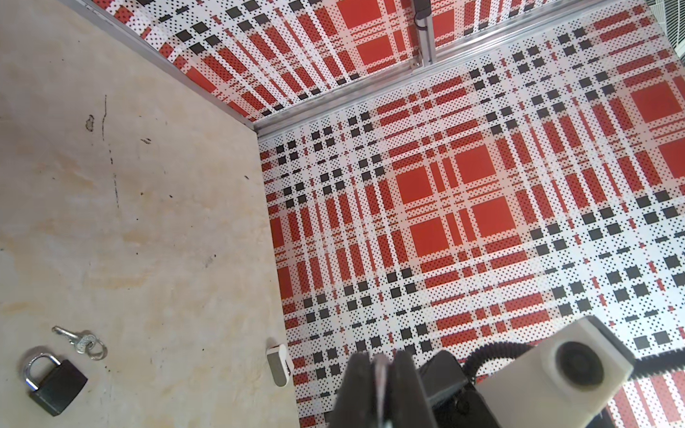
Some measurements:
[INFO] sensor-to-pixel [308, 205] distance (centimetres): 80.3
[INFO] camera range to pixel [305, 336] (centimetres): 76.2
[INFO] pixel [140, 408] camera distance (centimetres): 40.2
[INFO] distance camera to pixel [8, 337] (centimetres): 31.7
